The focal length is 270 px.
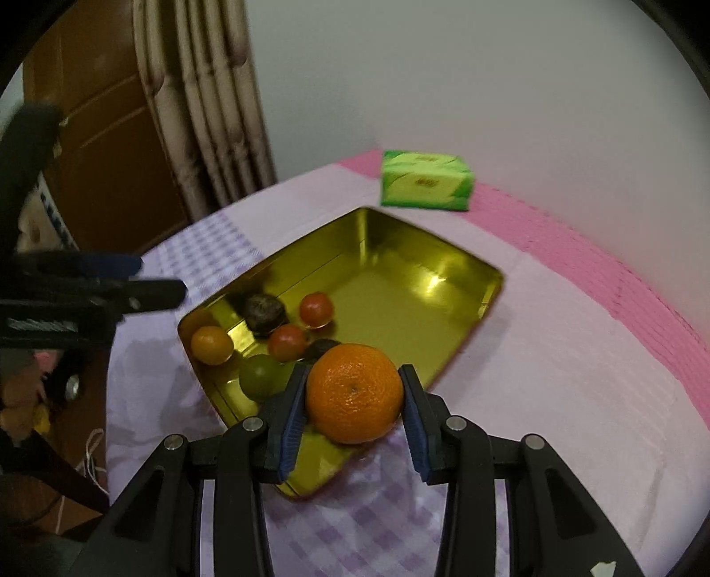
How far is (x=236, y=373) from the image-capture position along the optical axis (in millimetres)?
218

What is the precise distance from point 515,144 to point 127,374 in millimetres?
629

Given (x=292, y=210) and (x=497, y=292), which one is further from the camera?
(x=292, y=210)

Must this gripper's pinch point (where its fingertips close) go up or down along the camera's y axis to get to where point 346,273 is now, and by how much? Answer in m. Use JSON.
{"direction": "up", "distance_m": 0.068}

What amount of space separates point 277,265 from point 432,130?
429mm

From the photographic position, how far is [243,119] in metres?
0.860

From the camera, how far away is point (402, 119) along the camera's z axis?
0.483 m

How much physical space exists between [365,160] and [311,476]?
22.05 inches

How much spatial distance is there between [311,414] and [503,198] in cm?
45.9

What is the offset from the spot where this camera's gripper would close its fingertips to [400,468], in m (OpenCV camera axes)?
(0.032, 0.076, 0.031)

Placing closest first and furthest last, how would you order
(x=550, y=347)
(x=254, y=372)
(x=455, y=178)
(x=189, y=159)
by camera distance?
1. (x=254, y=372)
2. (x=550, y=347)
3. (x=455, y=178)
4. (x=189, y=159)

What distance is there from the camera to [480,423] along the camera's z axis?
17.5 cm

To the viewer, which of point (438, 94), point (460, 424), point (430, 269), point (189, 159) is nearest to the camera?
point (460, 424)

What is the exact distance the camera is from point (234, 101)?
0.785 metres

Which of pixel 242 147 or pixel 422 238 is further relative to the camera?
pixel 242 147

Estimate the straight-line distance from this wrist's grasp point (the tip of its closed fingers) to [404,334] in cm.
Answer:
11.4

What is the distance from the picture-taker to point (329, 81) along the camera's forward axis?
549 mm

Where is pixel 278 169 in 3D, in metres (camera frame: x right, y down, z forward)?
(-0.325, -0.578, 1.059)

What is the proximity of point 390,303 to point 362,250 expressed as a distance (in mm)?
85

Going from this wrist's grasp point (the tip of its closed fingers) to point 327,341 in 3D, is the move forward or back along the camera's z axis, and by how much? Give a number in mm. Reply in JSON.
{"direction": "forward", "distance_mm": 70}

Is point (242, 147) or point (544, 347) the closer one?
point (544, 347)

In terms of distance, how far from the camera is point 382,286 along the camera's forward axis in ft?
0.898

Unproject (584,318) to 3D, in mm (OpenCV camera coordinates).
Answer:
(258, 18, 224)

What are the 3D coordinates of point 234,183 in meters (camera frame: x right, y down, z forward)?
(-0.497, -0.502, 0.996)

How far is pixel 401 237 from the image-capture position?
0.283m

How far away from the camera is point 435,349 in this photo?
22.1cm

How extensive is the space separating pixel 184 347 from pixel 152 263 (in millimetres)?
266
